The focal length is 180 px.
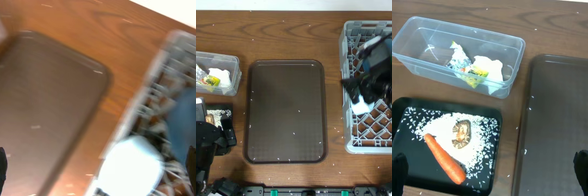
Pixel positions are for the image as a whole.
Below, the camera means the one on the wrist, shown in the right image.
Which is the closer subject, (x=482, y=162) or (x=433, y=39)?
(x=482, y=162)

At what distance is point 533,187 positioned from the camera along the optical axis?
14.32 inches

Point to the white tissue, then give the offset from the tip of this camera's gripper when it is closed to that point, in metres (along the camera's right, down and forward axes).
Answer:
(491, 67), offset (0.004, -0.113, 0.371)

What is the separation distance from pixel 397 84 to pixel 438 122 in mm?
179

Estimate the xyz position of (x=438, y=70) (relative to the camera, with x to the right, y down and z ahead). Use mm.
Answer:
(-122, -65, 419)

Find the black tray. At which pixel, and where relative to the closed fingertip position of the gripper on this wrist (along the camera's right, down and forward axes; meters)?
[409, 122], offset (-0.202, 0.028, 0.347)

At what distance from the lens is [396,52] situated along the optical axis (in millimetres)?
438

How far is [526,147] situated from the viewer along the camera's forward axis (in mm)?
398

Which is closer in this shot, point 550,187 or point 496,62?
point 550,187

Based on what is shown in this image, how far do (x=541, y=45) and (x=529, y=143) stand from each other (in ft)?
0.957

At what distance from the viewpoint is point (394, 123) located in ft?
1.418

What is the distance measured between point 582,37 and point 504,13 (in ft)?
0.842

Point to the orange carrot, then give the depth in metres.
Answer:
(445, 158), 0.378 metres

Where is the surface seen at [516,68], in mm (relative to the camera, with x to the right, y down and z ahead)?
(57, -63, 383)

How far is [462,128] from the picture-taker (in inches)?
16.04

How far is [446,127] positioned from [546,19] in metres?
0.453

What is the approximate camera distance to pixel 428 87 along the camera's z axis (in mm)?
484

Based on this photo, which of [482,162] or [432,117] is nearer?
[482,162]

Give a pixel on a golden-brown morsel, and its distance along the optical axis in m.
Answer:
(461, 133), 0.403 m

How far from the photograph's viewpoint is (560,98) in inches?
17.40

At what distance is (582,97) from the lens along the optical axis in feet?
1.443
